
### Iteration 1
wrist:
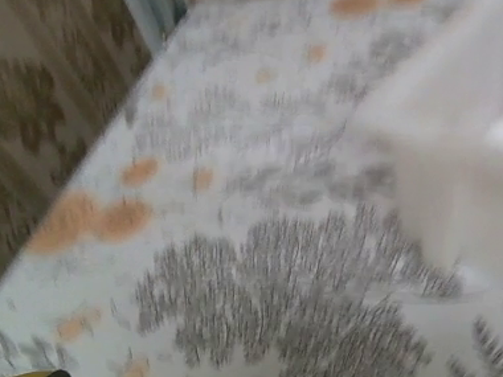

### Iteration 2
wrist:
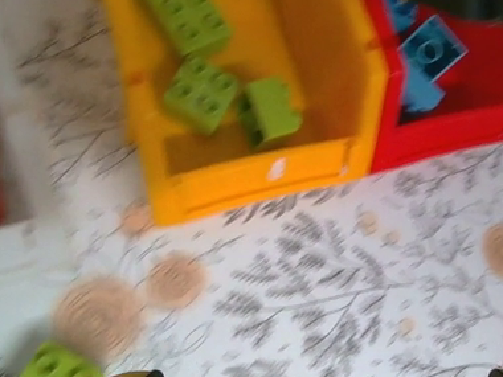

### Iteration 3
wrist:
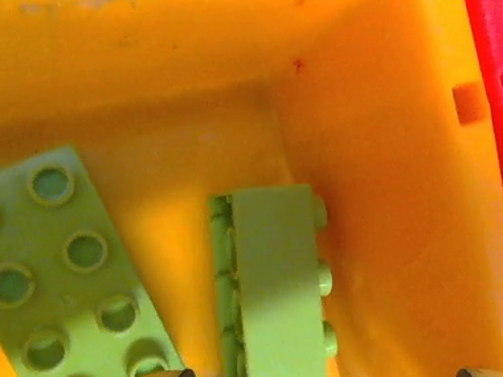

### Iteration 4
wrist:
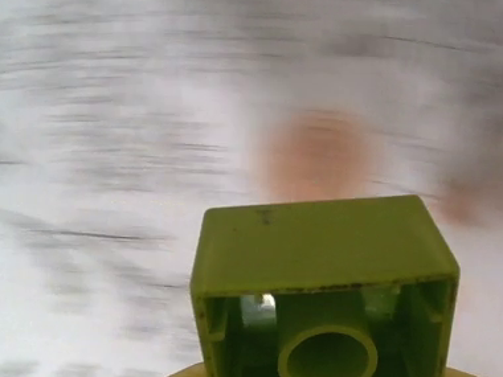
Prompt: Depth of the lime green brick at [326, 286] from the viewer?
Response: 6.2 cm

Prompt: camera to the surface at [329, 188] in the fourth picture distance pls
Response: 17.6 cm

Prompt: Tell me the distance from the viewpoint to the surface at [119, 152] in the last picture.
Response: 15.8 cm

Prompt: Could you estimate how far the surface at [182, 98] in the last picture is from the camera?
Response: 15.7 cm

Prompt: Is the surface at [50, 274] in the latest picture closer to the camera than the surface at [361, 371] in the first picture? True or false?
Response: true

